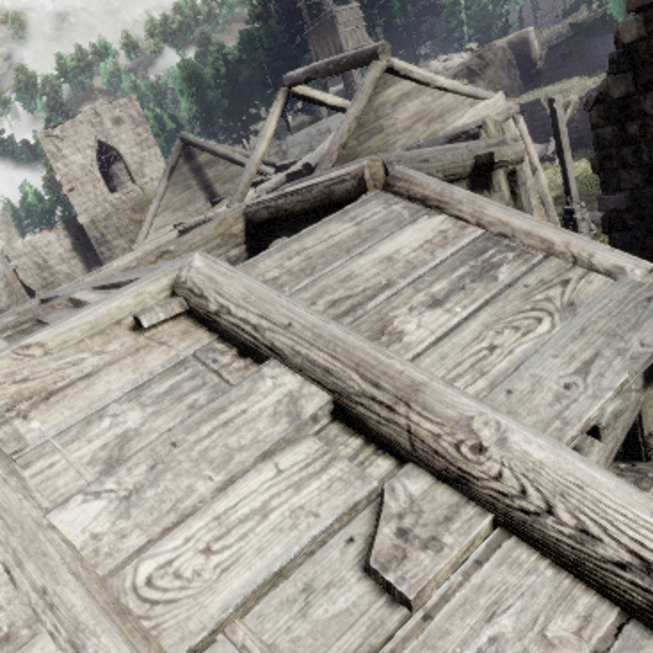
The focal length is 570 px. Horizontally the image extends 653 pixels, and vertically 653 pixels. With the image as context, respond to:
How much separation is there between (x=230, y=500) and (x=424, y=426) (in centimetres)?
116

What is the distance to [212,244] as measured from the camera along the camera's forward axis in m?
7.48

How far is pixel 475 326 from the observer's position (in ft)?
14.1

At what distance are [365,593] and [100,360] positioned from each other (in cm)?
250

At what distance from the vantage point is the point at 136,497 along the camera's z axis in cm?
301

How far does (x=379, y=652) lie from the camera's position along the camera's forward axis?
2428 millimetres

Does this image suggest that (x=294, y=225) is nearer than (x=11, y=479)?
No

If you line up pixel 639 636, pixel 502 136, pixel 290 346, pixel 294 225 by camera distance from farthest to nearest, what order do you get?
pixel 502 136 > pixel 294 225 > pixel 290 346 > pixel 639 636

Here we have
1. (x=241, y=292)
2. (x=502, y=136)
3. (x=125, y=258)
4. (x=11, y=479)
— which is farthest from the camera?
(x=125, y=258)

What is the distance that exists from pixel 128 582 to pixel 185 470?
71 centimetres

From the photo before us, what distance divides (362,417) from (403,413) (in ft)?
0.90

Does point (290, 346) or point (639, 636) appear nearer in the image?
point (639, 636)

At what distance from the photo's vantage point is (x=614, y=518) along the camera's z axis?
8.72 feet

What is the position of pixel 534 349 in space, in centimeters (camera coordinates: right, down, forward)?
(142, 19, 410)

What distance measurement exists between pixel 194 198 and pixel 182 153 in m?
2.01

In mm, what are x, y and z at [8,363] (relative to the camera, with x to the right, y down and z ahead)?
(-2179, 257, 3722)

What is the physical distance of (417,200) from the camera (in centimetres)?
571

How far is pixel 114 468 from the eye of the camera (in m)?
3.15

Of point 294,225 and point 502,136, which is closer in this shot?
point 294,225

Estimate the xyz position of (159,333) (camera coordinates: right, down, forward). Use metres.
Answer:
(-1.27, 0.07, 4.24)

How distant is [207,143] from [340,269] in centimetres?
2467

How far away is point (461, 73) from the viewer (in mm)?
41340

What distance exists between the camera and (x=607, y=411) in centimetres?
366
